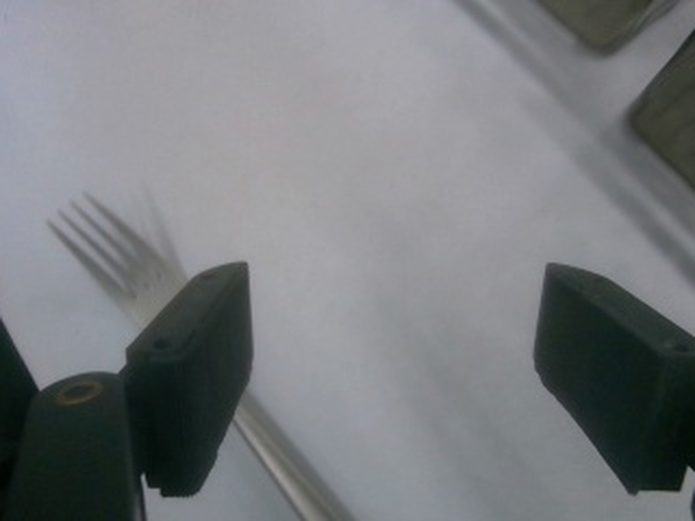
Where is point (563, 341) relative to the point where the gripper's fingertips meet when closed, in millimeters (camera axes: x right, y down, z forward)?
(32, 9, -23)

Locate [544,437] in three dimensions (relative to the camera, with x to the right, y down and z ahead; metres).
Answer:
(0.068, 0.061, 0.161)

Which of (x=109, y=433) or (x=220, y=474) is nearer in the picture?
(x=109, y=433)

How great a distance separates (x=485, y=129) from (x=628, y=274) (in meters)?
0.077

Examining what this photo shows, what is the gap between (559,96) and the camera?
0.189 meters

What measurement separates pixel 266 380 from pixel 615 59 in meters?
0.189

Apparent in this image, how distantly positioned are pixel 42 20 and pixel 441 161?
0.655 feet

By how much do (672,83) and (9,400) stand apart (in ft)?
0.870

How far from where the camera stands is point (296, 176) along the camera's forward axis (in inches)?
7.56

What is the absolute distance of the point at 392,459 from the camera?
0.164 m

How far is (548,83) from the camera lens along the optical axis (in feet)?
0.627

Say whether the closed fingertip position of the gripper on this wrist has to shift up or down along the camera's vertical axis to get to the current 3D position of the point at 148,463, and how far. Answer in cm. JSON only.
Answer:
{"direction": "down", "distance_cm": 2.3}

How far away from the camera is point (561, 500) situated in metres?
0.156

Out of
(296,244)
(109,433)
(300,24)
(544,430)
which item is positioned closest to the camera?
(109,433)

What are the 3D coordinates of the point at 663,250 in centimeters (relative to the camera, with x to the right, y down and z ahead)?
(11.6, -0.4, 17.1)

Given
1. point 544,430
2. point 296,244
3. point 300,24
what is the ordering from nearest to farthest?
point 544,430, point 296,244, point 300,24

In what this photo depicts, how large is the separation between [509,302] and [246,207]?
0.108m

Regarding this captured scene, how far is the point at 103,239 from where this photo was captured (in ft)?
0.630

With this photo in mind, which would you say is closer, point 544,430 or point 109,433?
point 109,433

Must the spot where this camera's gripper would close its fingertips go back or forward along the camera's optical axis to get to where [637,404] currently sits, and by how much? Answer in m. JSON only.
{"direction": "back", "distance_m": 0.042}

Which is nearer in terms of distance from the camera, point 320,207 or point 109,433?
point 109,433

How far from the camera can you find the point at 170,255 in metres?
0.187

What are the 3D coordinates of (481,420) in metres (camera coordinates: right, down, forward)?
(0.047, 0.056, 0.164)

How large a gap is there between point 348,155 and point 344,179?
1.0 centimetres

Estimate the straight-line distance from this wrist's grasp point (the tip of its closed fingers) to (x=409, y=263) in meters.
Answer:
0.069

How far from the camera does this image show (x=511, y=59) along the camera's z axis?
19.5 cm

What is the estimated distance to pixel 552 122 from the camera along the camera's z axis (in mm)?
187
